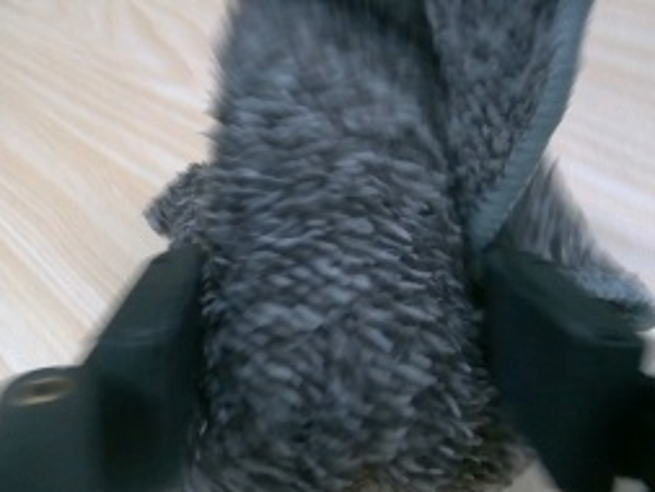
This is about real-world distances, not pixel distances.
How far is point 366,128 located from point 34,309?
0.16m

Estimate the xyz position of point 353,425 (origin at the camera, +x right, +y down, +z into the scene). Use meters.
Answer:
(0.004, 0.027, 0.085)

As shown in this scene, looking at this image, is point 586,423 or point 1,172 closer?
point 586,423

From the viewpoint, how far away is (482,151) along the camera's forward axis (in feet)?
0.32

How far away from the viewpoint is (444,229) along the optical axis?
0.10 meters

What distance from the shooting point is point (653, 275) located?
0.18 m

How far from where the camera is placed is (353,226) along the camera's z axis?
9.1cm

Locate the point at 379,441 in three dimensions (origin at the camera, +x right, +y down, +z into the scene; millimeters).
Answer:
(8, 30, 87)

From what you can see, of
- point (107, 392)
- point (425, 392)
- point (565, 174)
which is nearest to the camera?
point (107, 392)

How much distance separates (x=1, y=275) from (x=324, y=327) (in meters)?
0.18

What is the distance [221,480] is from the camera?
8.8 centimetres

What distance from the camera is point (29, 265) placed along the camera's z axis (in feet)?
0.69

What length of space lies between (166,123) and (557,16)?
182 mm

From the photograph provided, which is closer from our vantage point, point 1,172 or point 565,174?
point 565,174

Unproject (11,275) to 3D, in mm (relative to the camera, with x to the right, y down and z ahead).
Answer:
(-122, 12, 209)

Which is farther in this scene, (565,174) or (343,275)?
(565,174)

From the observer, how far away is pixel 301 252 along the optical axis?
90mm

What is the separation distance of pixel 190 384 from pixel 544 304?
5.3cm

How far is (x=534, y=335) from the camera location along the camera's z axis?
3.25 inches

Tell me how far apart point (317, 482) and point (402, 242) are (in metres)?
0.04

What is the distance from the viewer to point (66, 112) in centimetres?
24.8

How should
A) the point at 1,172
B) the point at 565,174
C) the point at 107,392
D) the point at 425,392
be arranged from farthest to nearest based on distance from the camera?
the point at 1,172 → the point at 565,174 → the point at 425,392 → the point at 107,392

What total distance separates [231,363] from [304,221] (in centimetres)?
2.6
